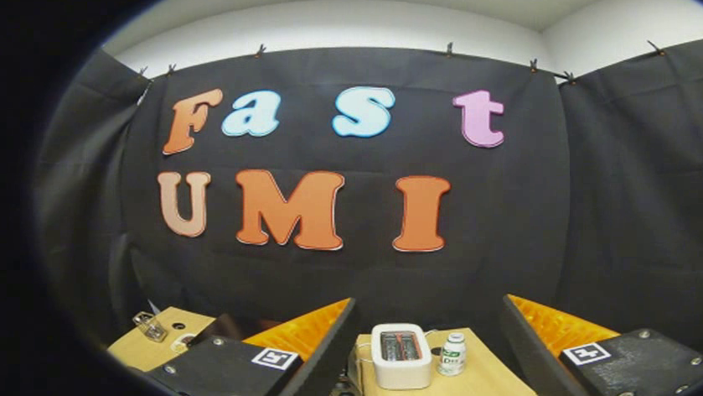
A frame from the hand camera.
> Guess how far the spot at pixel [208, 105] is from the lens. Answer in centimetres. Just the number.
97.1
> Depth of the white toaster oven at [401, 356] from the viewer in centimetres? Just the number.
52.5
> How much farther from the viewer is the spot at pixel [404, 129] than the small bottle at [453, 354] in centimetres? Just the number.
39.1
